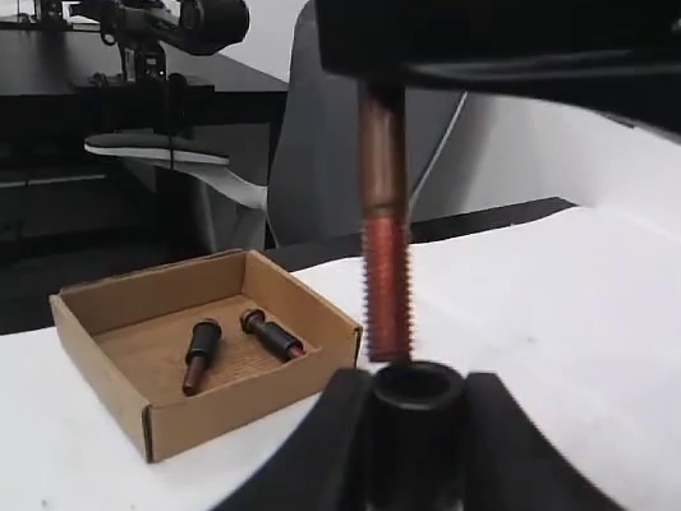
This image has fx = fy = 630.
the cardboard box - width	6.1 in.
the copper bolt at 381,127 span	1.9 in.
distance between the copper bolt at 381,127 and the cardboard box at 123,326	16.8 in.
